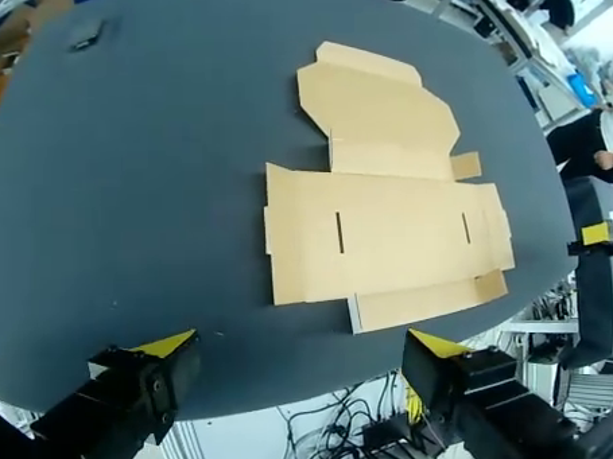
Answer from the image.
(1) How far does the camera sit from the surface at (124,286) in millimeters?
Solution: 229mm or so.
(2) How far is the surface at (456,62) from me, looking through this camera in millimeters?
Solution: About 474mm from the camera.
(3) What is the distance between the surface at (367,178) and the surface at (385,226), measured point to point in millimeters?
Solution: Just about 61mm.
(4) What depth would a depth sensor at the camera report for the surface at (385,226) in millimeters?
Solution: Somewhere near 316mm.
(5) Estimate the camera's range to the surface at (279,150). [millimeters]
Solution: I'd say 305mm.
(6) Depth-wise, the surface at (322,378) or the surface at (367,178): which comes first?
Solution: The nearer one is the surface at (322,378).
